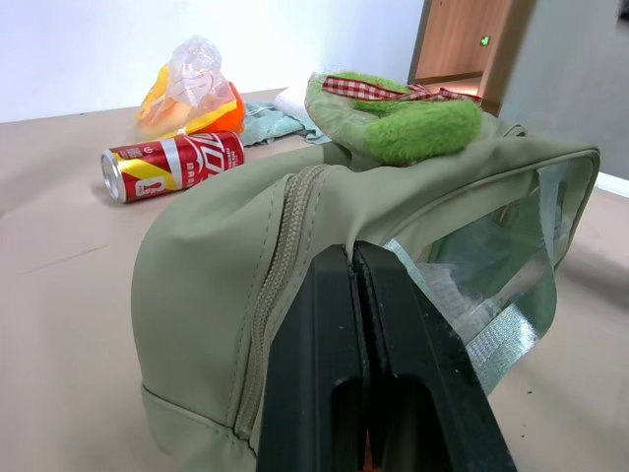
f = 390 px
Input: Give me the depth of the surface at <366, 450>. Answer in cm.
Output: 6.5 cm
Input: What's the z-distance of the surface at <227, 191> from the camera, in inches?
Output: 5.3 in
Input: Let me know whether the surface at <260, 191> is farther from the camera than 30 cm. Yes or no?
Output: no
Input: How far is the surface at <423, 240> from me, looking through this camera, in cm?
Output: 13.1 cm
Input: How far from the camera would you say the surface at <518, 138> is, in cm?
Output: 14.9 cm
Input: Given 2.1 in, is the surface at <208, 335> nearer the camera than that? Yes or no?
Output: no
